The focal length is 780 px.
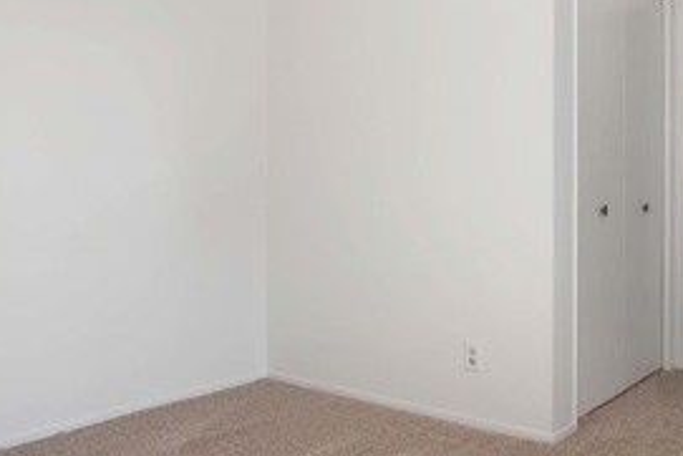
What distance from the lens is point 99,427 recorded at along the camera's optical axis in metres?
3.17

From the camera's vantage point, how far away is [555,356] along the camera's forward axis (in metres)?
3.04

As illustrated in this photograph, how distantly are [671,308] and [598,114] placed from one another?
1.42 metres

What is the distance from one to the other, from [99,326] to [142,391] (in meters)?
0.38

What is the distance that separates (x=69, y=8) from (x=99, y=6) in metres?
0.14

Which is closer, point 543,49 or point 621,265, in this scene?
point 543,49

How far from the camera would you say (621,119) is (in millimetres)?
3638

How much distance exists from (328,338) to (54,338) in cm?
126

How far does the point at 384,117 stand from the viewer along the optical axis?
3468mm

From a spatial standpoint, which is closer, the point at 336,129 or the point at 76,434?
the point at 76,434

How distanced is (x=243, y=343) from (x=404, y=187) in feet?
3.75

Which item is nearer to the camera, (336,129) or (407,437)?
(407,437)

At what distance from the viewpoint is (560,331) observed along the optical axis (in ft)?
10.1

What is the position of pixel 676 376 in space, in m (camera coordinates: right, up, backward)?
(1.74, -0.77, -4.08)

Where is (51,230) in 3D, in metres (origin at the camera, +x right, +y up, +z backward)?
(-1.11, 0.00, -3.02)

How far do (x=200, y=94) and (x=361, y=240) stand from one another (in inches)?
39.3

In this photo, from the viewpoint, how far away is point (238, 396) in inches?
143

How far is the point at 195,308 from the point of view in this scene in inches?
142

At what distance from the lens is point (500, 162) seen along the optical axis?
10.2 feet

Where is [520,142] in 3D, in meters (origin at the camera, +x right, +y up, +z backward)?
(0.71, 0.34, -3.06)

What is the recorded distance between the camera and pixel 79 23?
3044mm
